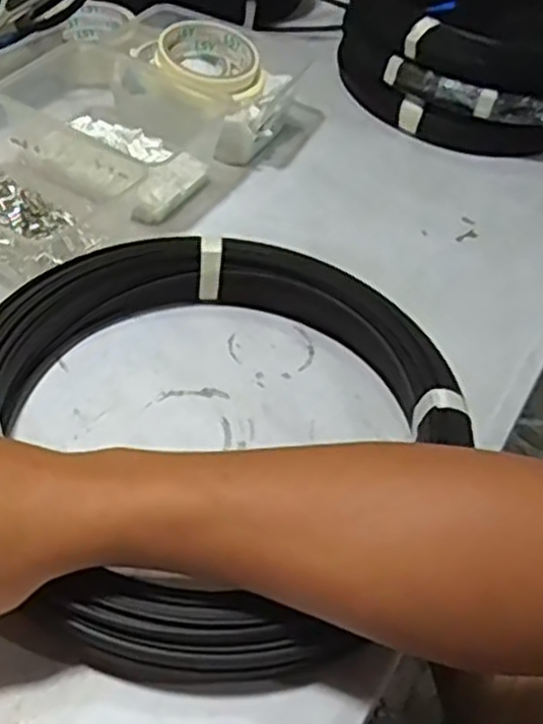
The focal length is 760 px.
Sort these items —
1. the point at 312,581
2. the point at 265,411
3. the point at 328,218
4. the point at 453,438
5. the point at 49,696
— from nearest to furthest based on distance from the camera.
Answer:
the point at 312,581
the point at 49,696
the point at 453,438
the point at 265,411
the point at 328,218

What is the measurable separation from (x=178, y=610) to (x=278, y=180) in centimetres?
43.2

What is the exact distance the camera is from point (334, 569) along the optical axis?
31.3 centimetres

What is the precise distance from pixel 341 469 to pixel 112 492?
100mm

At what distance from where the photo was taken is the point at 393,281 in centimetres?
59.7

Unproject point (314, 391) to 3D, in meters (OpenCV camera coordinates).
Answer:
(0.028, 0.019, 0.507)

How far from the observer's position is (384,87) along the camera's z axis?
2.406ft

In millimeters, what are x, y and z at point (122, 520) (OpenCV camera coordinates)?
(-62, 65, 312)

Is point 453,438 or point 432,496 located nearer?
point 432,496

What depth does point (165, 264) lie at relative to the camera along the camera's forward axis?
0.523m

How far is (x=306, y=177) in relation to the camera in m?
0.677

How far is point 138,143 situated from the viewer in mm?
660

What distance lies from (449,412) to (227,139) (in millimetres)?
333

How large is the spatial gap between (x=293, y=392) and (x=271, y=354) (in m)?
0.037

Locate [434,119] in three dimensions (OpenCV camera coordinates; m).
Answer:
(0.151, -0.226, 0.720)

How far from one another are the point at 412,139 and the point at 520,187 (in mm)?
112

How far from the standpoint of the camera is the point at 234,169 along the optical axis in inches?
26.50

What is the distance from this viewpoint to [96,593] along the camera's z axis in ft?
1.099

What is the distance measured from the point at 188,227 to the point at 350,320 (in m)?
0.188

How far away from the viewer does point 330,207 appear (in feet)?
2.131

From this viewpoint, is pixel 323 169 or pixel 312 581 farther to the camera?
pixel 323 169

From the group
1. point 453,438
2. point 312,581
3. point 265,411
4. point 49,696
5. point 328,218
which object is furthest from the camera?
point 328,218
